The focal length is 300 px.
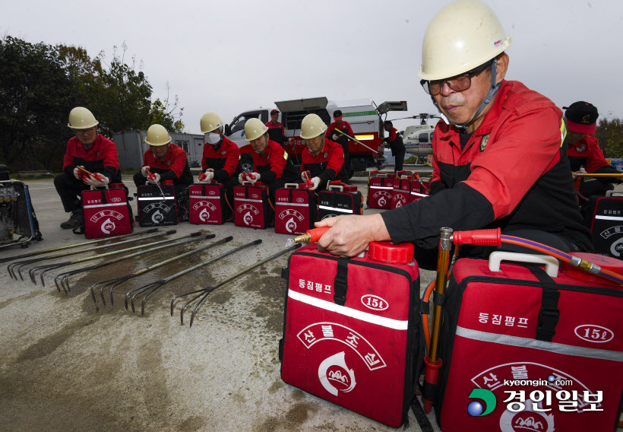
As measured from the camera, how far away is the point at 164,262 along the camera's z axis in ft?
9.25

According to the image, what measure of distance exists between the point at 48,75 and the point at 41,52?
126 cm

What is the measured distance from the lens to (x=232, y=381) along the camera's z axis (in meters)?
1.48

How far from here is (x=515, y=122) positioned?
1216 mm

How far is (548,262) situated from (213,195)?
4375 millimetres

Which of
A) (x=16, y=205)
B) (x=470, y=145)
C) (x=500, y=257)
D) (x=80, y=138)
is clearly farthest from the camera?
(x=80, y=138)

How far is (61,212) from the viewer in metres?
5.75

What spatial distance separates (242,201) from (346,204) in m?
1.72

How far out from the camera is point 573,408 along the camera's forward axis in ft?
3.23

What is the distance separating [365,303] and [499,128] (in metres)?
0.96

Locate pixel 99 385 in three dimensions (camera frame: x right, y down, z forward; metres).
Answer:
(-1.04, 0.83, 1.45)

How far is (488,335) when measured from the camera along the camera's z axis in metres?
1.01

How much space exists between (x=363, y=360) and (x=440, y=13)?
1554mm

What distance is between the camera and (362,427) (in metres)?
1.22

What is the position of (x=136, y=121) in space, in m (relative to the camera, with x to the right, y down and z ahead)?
(-12.05, -6.51, 20.41)

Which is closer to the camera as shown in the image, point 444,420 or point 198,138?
point 444,420

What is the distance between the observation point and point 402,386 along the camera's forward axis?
1.12 m

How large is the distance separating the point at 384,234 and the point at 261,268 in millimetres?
2010

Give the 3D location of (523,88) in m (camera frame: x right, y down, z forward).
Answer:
(1.00, -0.60, 1.40)

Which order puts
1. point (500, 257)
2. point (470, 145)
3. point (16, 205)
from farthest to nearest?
1. point (16, 205)
2. point (470, 145)
3. point (500, 257)

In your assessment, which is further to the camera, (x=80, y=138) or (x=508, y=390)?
(x=80, y=138)

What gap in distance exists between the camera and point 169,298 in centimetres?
231

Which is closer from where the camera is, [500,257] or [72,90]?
[500,257]
